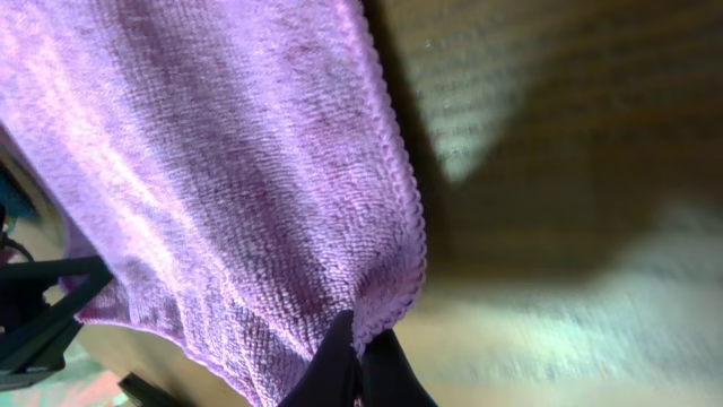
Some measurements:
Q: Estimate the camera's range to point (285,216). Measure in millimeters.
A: Close to 111 millimeters.
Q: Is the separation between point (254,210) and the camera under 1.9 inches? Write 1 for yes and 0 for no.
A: 0
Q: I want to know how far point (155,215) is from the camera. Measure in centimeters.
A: Somewhere near 16.0 centimeters.
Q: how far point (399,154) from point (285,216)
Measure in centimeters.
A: It's about 4.7 centimeters.
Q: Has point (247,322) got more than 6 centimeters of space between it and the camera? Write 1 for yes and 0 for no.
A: 1
